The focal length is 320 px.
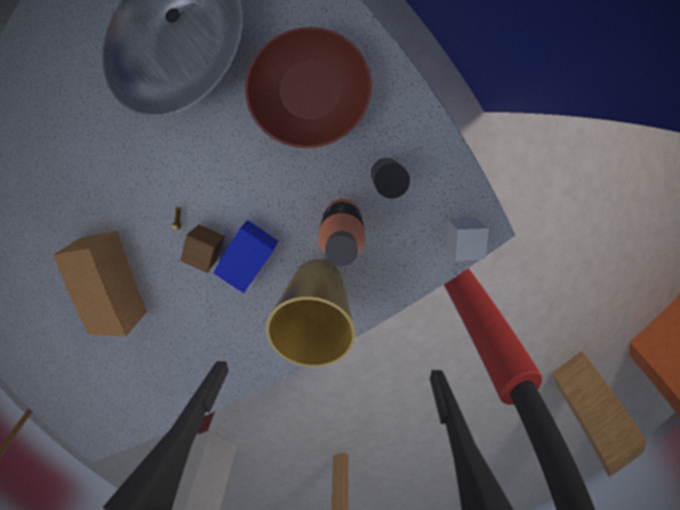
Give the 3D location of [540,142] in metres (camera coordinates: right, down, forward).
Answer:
(0.781, -0.437, 1.031)

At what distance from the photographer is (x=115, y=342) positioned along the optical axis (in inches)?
18.94

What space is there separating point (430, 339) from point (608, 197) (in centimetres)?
109.2

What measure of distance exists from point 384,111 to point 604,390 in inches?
71.82

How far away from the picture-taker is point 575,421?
1788 millimetres

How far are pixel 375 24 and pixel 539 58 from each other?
473 mm

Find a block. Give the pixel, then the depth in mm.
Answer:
(245, 256), 371 mm

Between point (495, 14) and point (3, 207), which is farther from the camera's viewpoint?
point (495, 14)

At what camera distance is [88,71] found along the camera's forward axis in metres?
0.294

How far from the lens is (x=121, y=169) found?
354mm

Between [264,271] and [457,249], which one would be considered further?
[264,271]

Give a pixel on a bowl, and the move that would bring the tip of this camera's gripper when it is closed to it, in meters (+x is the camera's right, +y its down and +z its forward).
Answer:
[308, 87], offset (-0.028, -0.241, 0.164)

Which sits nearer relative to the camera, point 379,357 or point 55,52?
point 55,52

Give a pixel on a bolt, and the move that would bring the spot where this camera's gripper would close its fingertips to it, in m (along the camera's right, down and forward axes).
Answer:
(176,219), offset (-0.203, -0.104, 0.223)

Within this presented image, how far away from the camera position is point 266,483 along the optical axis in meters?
2.068

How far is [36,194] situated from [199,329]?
37.8 centimetres

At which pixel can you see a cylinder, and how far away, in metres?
(390, 177), 0.313 metres

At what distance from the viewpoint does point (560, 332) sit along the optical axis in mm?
1405

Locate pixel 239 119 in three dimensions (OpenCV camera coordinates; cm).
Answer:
(-11.5, -15.5, 33.4)

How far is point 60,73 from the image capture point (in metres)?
0.289

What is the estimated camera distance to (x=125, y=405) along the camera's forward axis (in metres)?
0.562

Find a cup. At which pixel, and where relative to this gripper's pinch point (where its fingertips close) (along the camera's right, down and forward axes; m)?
(311, 320), offset (-0.029, 0.022, 0.240)

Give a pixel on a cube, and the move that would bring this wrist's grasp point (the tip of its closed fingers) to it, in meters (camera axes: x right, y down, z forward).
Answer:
[202, 248], offset (-0.157, -0.067, 0.206)
